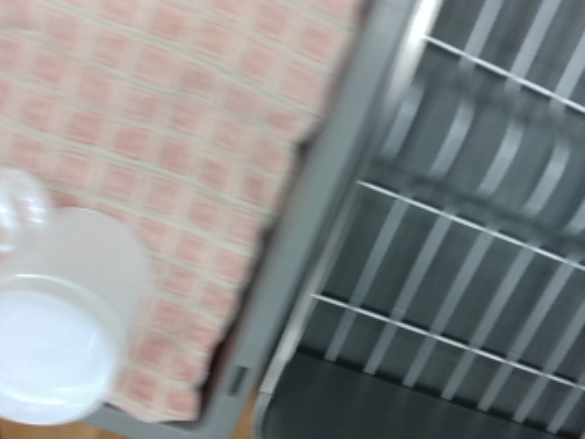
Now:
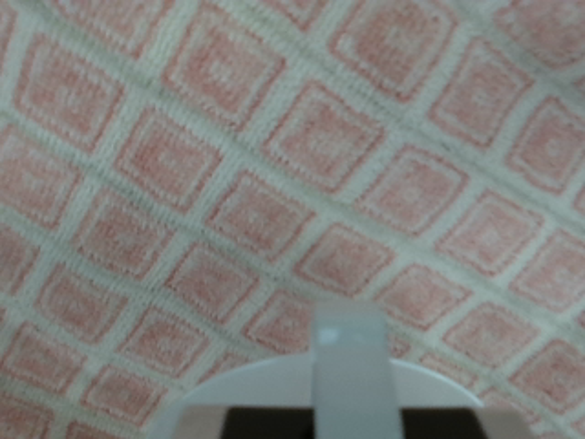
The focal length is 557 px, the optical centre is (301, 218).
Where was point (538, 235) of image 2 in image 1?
[144, 180]
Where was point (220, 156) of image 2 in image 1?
out of view
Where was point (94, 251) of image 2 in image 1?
out of view
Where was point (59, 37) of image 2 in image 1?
out of view
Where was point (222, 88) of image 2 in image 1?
out of view
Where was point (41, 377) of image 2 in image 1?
out of view
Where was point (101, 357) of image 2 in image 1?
out of view
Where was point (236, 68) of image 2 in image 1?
out of view
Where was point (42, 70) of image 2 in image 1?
out of view
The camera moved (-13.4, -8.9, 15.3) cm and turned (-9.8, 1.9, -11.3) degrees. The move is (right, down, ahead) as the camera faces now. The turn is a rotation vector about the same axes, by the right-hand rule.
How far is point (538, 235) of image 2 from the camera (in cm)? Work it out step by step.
Same point in image 1: (144, 180)
Lens distortion: small
Corrected for the turn = (144, 180) rotated by (9.8, -1.9, 11.3) degrees = (139, 48)
Shift in x = 139 - 538 = -399 px
Pixels from centre = 139 - 301 = -162 px
Depth = (focal length × move right - pixels from centre × move ahead) / shift = (557 × (-13.4) - (-162) × 15.3) / (-399) = (-7463.8 - (-2478.6)) / (-399) = -4985.2 / (-399) = 12.5 cm
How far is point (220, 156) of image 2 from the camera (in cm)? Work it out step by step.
Same point in image 1: out of view, so can't triangulate
Depth by eye ≈ 11.3 cm
